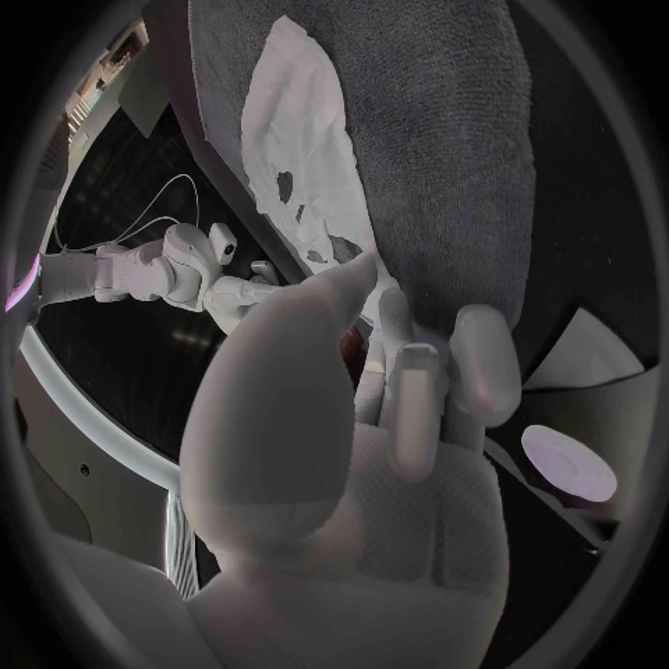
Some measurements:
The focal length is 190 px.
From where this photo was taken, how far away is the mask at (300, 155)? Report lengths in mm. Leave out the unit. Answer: 98
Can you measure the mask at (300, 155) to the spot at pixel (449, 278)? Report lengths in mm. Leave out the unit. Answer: 108
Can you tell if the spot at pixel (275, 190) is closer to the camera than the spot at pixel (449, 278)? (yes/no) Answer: No
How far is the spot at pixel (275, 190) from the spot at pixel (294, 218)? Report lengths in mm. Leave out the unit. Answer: 31
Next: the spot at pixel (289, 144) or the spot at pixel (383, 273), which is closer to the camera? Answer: spot at pixel (289, 144)
